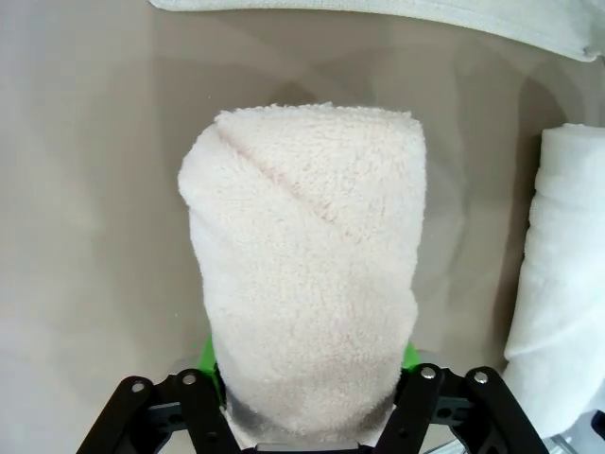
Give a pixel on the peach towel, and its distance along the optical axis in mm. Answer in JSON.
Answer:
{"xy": [302, 274], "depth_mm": 87}

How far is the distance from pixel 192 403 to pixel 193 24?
13.9 cm

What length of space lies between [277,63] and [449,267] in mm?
142

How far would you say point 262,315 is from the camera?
91 mm

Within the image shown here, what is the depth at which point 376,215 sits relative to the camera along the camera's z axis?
86mm

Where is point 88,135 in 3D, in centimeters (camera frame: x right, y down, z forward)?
(-8.9, -4.0, 12.0)

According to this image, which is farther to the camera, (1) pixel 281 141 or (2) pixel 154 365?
(2) pixel 154 365

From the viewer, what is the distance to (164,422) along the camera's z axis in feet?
0.30

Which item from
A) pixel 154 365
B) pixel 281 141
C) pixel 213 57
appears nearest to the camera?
pixel 281 141

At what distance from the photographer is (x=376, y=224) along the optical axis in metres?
0.09

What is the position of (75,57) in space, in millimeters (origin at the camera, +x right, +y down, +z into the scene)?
(-95, -73, 108)

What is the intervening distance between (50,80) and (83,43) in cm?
2.1

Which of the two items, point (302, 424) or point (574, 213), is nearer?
point (302, 424)

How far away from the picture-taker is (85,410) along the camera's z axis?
0.518ft

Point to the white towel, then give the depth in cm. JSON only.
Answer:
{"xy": [562, 294], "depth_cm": 15.0}

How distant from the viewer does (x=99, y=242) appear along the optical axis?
5.32 inches

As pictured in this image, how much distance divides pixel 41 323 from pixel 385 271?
0.17m

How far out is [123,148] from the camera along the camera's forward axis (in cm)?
12.6

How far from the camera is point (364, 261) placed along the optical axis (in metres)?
0.09
